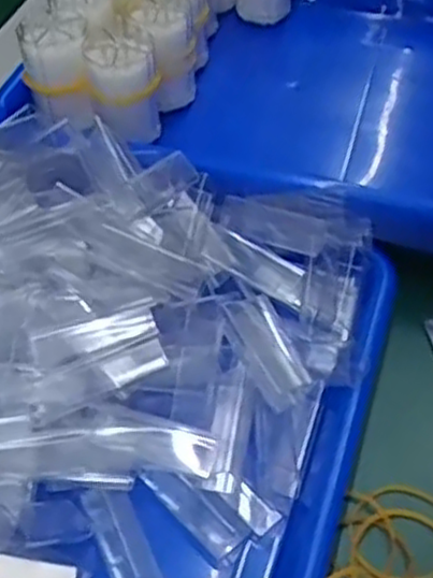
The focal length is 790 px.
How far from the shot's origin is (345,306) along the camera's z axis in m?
0.412

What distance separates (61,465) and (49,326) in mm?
64

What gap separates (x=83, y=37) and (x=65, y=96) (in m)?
0.038

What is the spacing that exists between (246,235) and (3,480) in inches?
6.88

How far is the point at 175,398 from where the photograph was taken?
1.181 ft

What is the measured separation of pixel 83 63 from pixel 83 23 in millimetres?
32

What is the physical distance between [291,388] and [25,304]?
128 millimetres

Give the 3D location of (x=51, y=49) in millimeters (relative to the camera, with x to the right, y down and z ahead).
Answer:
(-94, -135, 449)

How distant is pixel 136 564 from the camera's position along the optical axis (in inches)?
12.66

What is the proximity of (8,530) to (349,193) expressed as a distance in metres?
0.239

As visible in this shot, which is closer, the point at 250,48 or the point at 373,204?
the point at 373,204

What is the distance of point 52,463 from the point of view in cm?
33.6

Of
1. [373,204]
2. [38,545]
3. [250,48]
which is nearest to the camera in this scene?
[38,545]

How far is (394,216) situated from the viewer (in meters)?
0.422

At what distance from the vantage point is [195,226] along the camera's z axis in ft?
1.344

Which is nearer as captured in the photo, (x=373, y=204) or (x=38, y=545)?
(x=38, y=545)

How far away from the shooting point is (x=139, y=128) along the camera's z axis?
47.9 centimetres

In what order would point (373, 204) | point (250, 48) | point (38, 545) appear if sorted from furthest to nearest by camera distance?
point (250, 48), point (373, 204), point (38, 545)

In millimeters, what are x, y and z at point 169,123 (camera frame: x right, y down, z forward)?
(-31, -107, 512)

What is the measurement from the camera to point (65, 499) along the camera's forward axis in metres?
0.335

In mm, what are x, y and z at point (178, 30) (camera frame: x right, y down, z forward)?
(-22, -153, 471)

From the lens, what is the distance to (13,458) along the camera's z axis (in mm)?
335
